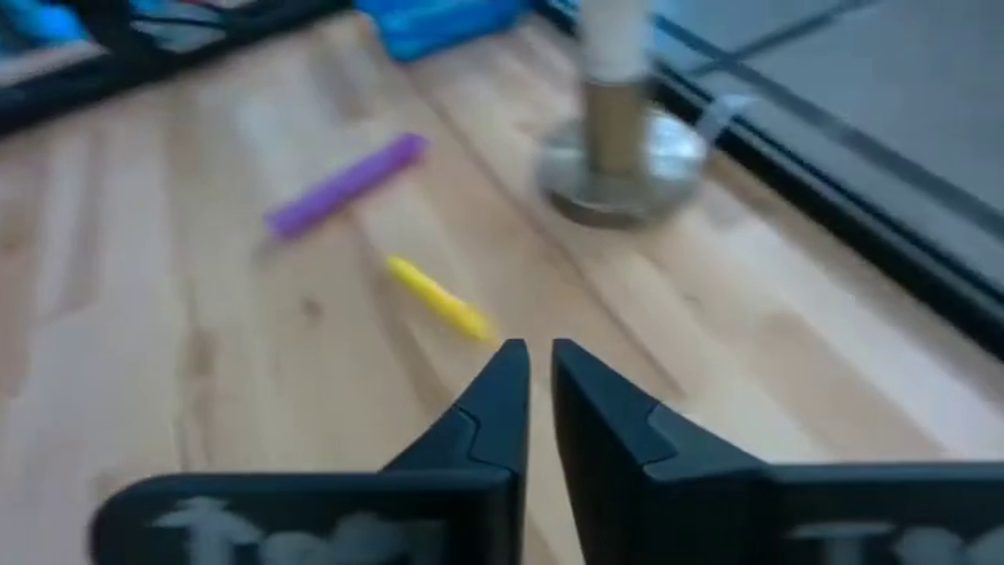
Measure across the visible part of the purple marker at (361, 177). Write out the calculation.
True size: about 12.3 cm
Edges: (273, 230), (426, 139)
Apparent size = sqrt((426 - 273)^2 + (230 - 139)^2) = 178 px
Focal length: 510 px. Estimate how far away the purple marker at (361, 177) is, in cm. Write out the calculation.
Depth = focal length * true size / apparent size = 510 * 12.3 / 178 = 35.2 cm
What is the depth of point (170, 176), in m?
0.410
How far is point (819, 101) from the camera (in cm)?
160.3
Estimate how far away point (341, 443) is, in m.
0.250
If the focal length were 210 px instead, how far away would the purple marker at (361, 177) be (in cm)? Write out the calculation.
Depth = focal length * true size / apparent size = 210 * 12.3 / 178 = 14.5 cm
